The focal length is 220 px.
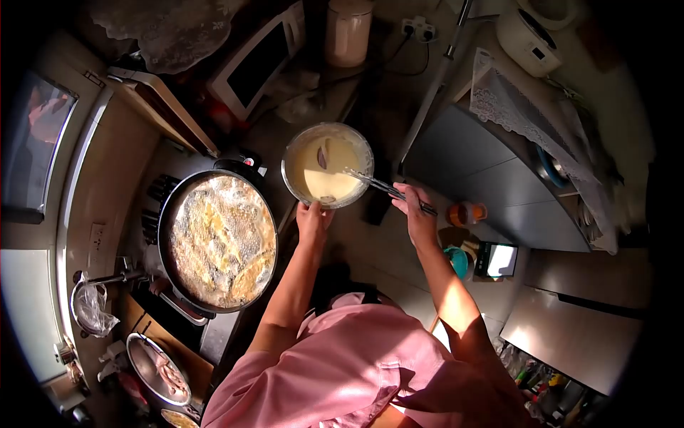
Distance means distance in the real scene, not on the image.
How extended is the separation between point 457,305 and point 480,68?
0.601 meters

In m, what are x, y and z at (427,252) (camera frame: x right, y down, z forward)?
(0.185, 0.073, 0.374)

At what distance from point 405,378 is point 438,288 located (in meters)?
0.215

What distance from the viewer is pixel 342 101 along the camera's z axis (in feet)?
2.231

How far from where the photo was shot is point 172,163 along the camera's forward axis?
2.107ft

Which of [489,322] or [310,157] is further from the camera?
[489,322]

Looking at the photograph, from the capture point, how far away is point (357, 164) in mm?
590

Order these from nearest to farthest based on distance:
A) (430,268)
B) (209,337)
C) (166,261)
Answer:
(430,268)
(166,261)
(209,337)

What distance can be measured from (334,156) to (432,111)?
0.485m

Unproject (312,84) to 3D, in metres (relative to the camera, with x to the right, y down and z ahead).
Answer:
(-0.049, -0.415, 0.622)

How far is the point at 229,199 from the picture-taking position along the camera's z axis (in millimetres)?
546

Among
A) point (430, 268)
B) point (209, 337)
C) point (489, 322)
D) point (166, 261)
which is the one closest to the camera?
point (430, 268)

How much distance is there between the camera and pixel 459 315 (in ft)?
1.081

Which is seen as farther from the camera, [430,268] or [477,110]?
[477,110]

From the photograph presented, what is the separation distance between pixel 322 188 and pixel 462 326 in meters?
0.472

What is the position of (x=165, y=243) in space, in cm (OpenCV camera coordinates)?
(-48.8, 9.2, 51.9)

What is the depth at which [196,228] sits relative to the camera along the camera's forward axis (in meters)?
0.540

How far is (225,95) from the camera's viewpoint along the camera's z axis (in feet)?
1.568

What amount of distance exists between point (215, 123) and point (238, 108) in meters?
0.084

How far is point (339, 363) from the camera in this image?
0.772 feet

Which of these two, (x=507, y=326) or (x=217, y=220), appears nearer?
(x=217, y=220)

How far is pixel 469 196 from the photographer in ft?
4.288

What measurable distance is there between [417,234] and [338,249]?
113.4 centimetres
